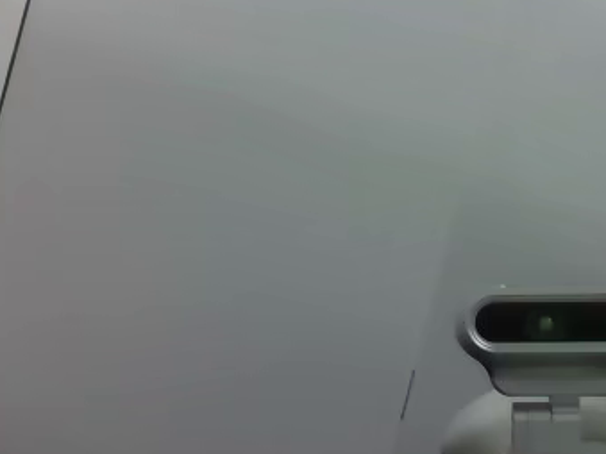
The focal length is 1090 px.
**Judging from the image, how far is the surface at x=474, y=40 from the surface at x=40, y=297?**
Roughly 39.3 cm

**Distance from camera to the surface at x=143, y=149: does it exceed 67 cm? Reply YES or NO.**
YES

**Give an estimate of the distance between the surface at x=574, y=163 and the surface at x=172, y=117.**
Roughly 33.3 cm

